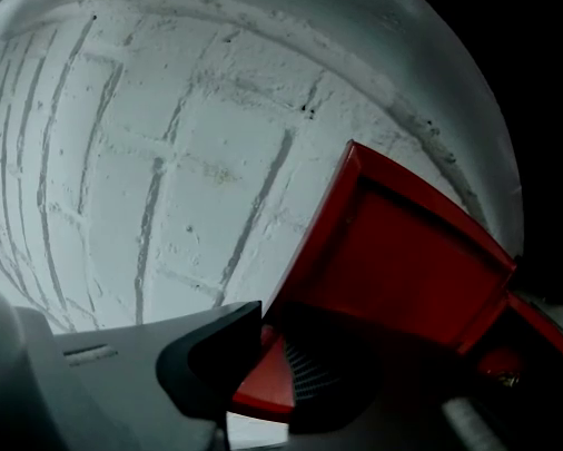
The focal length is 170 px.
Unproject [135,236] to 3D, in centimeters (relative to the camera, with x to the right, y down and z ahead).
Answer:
(-10.4, 0.8, 9.6)

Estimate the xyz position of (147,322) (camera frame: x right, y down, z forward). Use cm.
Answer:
(-13.2, 9.7, 12.6)

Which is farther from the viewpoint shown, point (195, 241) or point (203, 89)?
point (195, 241)

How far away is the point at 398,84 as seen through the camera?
7.1cm

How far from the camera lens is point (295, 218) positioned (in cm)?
10.7

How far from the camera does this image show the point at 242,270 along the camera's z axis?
0.116m

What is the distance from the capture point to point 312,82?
0.076m

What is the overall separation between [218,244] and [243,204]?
0.106 feet

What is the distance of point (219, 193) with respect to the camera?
95 millimetres

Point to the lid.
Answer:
(410, 265)

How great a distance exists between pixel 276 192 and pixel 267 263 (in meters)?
0.050

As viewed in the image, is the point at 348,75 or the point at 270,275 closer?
the point at 348,75

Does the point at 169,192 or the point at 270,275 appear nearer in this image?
the point at 169,192

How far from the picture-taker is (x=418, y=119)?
0.083 meters

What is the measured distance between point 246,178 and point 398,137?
0.344 feet

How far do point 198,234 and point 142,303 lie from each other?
9.7 cm

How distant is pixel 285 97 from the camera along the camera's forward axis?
7.9 centimetres

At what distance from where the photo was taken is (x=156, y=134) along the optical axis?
3.00 inches
